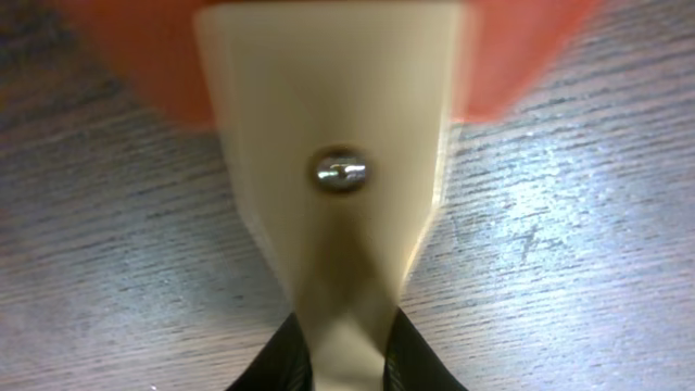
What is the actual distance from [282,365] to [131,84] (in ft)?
0.190

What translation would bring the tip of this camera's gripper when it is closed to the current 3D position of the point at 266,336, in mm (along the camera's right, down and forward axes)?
(-22, 5, 4)

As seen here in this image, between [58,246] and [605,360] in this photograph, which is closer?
[58,246]

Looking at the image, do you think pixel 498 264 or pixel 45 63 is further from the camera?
pixel 498 264

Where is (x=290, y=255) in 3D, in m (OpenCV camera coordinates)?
(-0.010, 0.012, 0.067)

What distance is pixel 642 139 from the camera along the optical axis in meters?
0.070

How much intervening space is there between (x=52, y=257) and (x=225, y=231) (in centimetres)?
4.4

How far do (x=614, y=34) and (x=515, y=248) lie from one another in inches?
1.85

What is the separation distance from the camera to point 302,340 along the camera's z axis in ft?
0.245

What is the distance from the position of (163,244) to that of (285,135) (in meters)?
0.048

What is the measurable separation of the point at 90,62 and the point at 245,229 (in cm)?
4.3

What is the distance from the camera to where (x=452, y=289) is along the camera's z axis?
9.0 centimetres

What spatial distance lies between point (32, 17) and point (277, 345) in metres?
0.072

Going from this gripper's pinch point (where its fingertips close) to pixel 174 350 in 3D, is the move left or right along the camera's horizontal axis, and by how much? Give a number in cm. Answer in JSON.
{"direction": "left", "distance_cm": 4.9}

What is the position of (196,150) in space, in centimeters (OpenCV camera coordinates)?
(-3.0, -0.9, 7.1)

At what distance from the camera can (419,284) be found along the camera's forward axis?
0.089m

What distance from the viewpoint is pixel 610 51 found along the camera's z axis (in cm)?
6.2

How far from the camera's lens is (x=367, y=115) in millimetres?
54

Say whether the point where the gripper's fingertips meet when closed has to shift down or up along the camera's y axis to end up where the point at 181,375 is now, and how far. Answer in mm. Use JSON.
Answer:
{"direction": "down", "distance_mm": 21}

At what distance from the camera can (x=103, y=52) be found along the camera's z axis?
0.061 meters

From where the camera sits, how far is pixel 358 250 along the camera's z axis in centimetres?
6.6

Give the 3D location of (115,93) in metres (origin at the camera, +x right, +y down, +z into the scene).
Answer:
(-0.043, -0.019, 0.065)

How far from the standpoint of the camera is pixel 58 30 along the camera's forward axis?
60 millimetres

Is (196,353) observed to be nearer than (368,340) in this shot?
No

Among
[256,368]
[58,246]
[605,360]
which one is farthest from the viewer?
[605,360]

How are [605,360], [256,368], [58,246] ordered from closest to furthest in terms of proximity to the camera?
[256,368] < [58,246] < [605,360]

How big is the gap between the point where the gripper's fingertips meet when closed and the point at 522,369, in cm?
6.0
